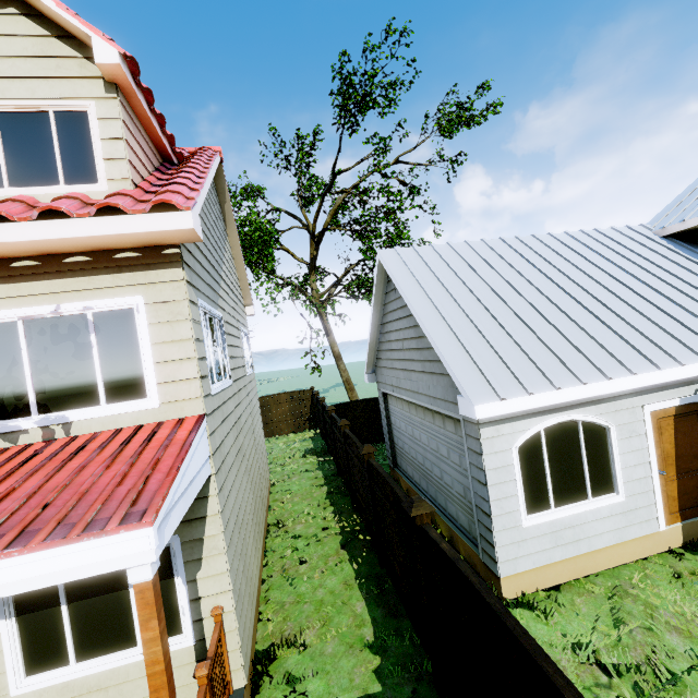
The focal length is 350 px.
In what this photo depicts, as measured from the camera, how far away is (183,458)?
334 cm

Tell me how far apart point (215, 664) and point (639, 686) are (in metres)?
5.10

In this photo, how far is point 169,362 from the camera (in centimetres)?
438

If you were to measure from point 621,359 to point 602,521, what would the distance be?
279cm

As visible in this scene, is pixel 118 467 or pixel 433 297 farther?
pixel 433 297

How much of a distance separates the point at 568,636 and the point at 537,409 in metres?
3.12

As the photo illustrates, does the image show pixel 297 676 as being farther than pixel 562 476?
No

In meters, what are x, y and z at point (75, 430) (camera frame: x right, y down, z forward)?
(-3.26, 0.97, 4.16)

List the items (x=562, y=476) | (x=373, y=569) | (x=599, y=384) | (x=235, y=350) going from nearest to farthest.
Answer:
(x=599, y=384), (x=562, y=476), (x=373, y=569), (x=235, y=350)

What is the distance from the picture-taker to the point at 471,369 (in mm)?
5570

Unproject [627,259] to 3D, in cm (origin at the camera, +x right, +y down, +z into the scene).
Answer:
(666, -215, 834)

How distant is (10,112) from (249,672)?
7.77 metres

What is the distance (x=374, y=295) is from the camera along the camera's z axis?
9242mm

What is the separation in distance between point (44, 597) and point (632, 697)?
23.2 ft

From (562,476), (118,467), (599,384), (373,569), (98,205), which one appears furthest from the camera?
(373,569)

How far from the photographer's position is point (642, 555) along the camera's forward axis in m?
6.12

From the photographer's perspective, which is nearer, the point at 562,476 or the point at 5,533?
the point at 5,533

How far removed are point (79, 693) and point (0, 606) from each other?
138 centimetres

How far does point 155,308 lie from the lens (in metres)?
4.36

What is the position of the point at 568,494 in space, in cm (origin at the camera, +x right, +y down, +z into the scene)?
(372, 246, 591)

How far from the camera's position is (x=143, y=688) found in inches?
167

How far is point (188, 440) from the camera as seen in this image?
370 centimetres

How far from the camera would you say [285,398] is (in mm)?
19969
